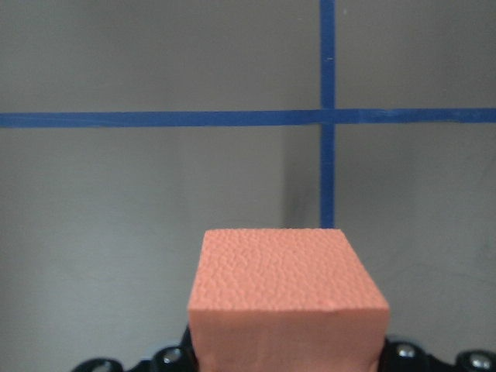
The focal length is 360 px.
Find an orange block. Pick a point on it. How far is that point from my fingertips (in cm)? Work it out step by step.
Where the fingertips would meet: at (276, 316), depth ~ 16.0 cm
Orange block: at (287, 300), depth ~ 11.3 cm
Forward = object depth - fingertip depth = 11.3 - 16.0 = -4.7 cm
Right of the fingertips ~ 0.0 cm
Down from the fingertips ~ -2.2 cm
Total distance = sqrt(forward**2 + right**2 + down**2) = sqrt((-4.7)**2 + 0.0**2 + (-2.2)**2) = 5.2 cm
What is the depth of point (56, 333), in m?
0.256
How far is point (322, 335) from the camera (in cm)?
11.2
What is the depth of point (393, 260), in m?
0.253
